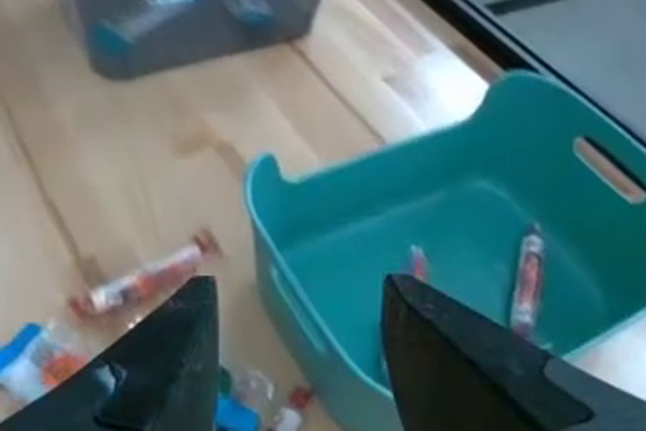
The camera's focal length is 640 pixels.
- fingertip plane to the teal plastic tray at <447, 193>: 10.5 inches.
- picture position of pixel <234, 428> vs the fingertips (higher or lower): Lower.
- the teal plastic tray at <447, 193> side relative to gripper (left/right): Right.
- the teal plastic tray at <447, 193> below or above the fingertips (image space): Above.
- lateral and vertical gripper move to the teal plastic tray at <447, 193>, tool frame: Right by 4.1 inches, down by 3.0 inches.
